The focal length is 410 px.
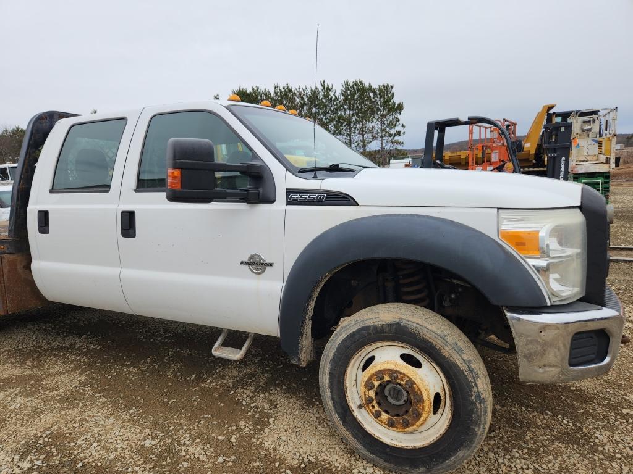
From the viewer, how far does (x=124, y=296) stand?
2895mm

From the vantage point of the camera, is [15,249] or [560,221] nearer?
[560,221]

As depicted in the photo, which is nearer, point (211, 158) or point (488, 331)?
point (211, 158)

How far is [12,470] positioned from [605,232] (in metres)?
3.24

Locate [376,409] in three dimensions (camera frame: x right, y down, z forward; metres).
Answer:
(0.31, 0.88, 2.07)

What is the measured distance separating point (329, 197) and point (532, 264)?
103cm

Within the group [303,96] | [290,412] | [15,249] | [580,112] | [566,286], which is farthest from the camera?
[303,96]

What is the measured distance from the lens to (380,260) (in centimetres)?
228

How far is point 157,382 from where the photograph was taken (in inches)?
120

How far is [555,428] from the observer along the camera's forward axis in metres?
2.41

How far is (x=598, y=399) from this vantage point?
270cm

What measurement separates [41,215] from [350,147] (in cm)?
260

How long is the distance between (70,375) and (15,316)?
212cm

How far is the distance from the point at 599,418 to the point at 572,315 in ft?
3.98

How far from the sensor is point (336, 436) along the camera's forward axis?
2.42 m

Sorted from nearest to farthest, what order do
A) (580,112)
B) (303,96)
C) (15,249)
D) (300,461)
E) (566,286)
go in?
(566,286) < (300,461) < (15,249) < (580,112) < (303,96)

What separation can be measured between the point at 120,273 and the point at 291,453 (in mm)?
1678

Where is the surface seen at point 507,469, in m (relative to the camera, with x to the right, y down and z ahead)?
(0.99, 1.21, 2.11)

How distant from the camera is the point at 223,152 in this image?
2.63 metres

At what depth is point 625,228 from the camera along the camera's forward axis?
904 cm

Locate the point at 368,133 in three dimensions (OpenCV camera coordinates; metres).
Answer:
(3.39, -6.79, 26.61)

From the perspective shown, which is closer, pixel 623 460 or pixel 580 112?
pixel 623 460

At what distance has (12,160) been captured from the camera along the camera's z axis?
118 feet
